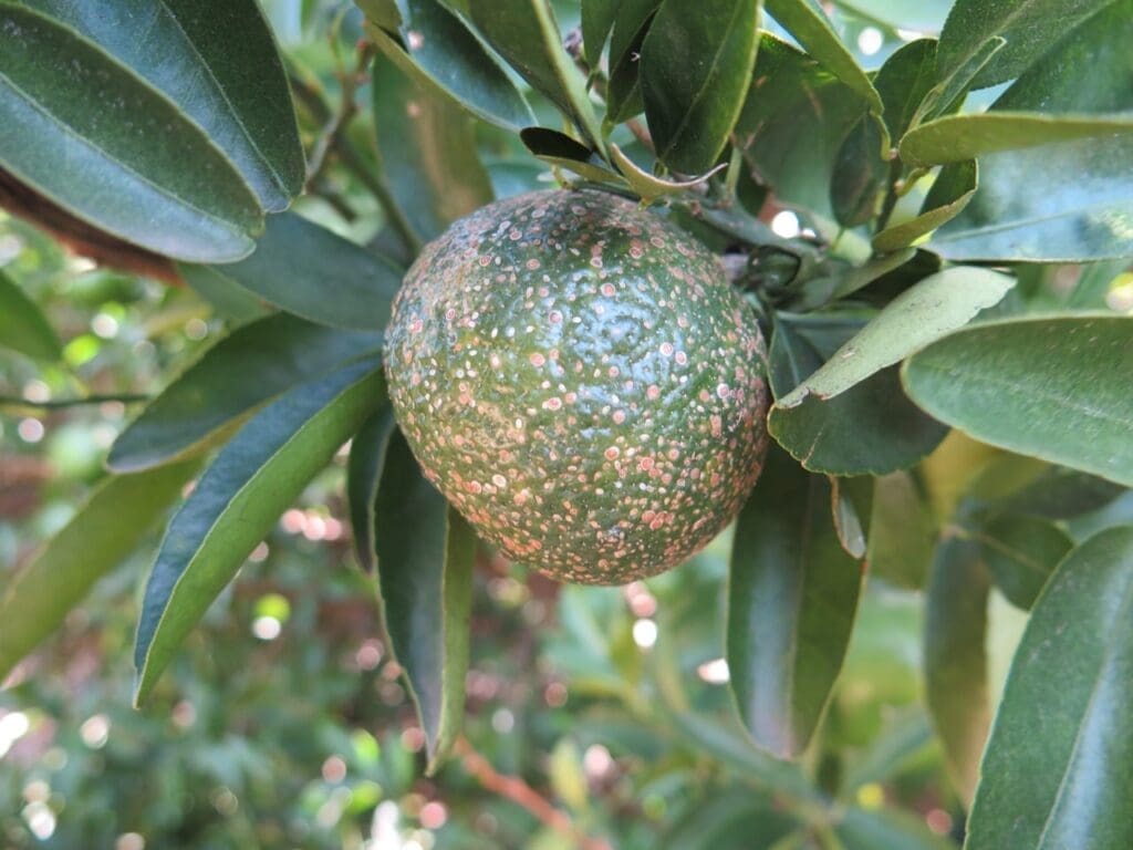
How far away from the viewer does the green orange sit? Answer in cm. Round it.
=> 23
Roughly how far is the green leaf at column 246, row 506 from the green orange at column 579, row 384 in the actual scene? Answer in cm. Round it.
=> 6
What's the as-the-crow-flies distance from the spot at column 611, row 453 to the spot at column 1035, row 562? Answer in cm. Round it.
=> 12
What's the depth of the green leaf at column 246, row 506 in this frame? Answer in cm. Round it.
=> 24
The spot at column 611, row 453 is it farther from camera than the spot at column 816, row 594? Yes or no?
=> no
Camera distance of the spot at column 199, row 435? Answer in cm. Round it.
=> 28
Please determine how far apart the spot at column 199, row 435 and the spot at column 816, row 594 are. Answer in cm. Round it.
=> 12
